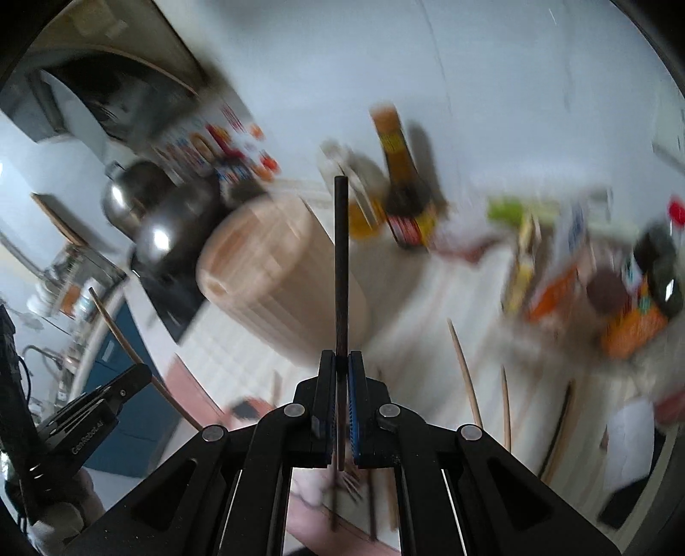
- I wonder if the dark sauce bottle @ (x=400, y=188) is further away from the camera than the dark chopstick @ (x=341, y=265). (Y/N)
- Y.
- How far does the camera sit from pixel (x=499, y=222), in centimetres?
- 26.5 cm.
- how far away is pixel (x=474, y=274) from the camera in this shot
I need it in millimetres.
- 378 mm.
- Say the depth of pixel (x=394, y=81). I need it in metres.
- 0.254 m.
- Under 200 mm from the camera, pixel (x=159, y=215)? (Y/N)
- N.
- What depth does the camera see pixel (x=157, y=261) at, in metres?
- 0.469 m.
